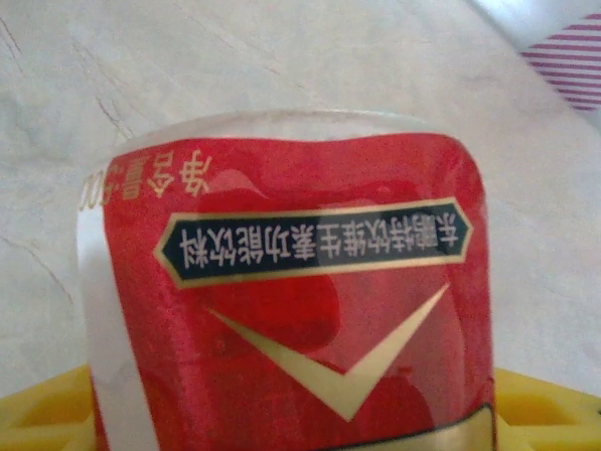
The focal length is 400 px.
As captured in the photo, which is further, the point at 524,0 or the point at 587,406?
the point at 524,0

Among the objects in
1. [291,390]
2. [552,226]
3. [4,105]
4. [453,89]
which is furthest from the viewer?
[552,226]

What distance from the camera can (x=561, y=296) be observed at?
0.294 meters

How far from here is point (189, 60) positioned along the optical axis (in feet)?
0.597

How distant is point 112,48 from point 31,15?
1.20 inches

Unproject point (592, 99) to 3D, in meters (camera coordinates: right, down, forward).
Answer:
(0.242, -0.105, 0.330)

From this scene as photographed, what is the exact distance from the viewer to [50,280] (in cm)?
14.7

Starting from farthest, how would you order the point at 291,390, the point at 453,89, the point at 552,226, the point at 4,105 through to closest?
the point at 552,226
the point at 453,89
the point at 4,105
the point at 291,390

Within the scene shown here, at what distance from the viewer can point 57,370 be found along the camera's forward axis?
14.4cm

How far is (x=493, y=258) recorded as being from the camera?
10.40 inches

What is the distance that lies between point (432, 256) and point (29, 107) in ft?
0.531

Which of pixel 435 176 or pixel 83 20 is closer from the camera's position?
pixel 435 176

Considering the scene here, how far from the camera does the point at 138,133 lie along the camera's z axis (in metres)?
0.168

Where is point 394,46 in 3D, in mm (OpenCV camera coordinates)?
(58, -111, 245)

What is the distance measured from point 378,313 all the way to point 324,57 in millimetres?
193

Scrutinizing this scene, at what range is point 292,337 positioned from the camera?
0.183 feet

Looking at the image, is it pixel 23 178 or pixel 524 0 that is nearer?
pixel 23 178

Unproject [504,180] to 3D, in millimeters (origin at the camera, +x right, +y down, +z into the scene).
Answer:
(143, -31, 279)

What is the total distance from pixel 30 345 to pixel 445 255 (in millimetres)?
150

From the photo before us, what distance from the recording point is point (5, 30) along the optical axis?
149mm

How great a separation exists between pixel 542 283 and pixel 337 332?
28.5 centimetres

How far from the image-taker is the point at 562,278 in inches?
11.69
